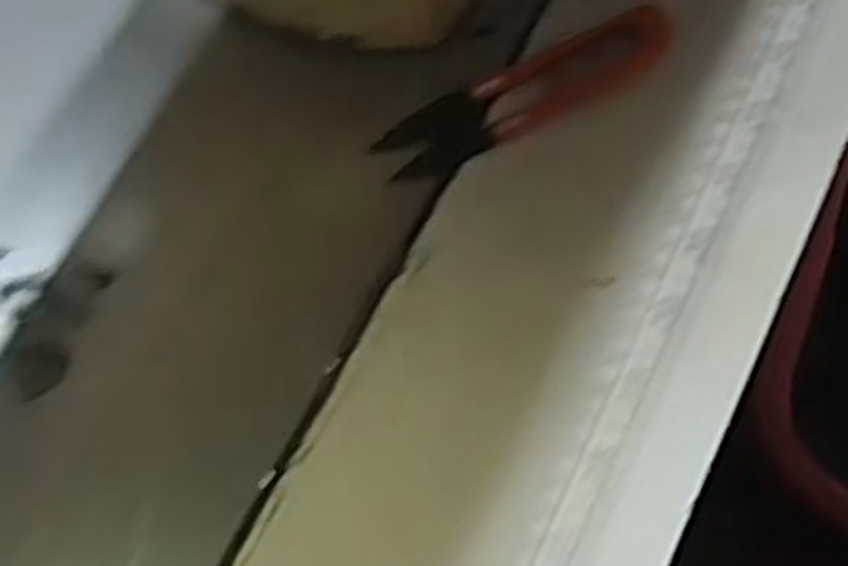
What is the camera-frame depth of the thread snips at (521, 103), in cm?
33.3
